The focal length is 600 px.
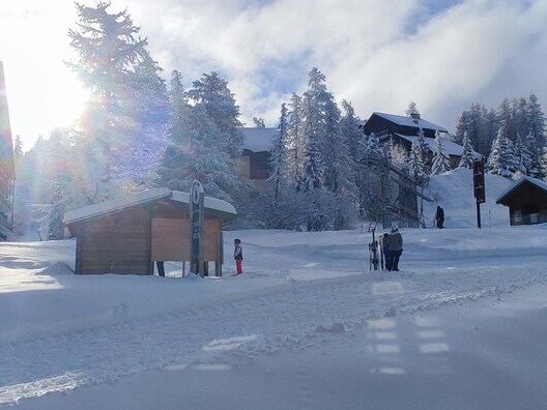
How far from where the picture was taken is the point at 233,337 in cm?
851

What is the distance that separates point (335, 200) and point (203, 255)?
3034cm

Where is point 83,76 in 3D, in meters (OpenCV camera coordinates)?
(-10.15, -6.90, 31.98)

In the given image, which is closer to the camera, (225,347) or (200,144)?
(225,347)

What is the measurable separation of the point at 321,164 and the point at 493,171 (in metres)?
32.5

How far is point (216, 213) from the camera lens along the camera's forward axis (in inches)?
756

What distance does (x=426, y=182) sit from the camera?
6370 centimetres

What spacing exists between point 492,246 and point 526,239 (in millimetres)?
2800

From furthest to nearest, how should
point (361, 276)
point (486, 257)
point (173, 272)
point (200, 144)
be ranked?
point (200, 144) → point (486, 257) → point (173, 272) → point (361, 276)

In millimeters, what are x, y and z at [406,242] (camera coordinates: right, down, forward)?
(7036, 1981, 31834)

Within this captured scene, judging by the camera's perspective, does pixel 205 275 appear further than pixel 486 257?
No

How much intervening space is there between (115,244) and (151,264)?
122 centimetres

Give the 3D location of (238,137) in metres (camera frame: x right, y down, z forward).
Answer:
(-2.70, -5.32, 46.85)

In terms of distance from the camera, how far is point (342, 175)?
56583 millimetres

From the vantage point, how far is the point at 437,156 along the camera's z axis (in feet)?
259

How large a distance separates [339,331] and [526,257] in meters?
20.1

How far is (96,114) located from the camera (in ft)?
104

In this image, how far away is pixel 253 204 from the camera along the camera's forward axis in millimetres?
48730

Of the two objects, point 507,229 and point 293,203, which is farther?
point 293,203

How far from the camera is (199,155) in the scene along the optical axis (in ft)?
133

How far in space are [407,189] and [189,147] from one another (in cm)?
2547

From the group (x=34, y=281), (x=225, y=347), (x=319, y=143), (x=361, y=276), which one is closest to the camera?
(x=225, y=347)

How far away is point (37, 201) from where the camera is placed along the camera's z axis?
38.4 m
